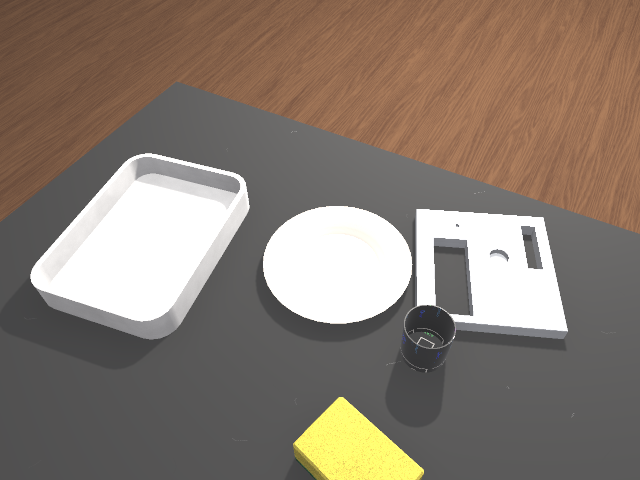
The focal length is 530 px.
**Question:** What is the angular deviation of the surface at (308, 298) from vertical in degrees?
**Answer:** 69

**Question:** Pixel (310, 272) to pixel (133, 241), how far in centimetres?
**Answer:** 23.4

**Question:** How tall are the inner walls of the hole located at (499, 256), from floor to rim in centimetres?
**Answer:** 0.8

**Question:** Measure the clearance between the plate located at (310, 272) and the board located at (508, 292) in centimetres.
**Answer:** 0.5

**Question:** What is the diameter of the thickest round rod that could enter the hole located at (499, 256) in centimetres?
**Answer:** 2.3

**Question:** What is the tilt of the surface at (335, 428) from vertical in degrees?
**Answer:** 90

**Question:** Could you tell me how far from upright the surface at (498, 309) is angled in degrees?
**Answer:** 90

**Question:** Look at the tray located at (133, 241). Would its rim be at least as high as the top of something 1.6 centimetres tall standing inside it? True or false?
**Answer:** true

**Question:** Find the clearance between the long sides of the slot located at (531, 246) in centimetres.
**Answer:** 1.7

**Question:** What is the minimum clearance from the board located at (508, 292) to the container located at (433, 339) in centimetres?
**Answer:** 0.6

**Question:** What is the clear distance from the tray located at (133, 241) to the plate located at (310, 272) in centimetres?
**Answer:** 5.4

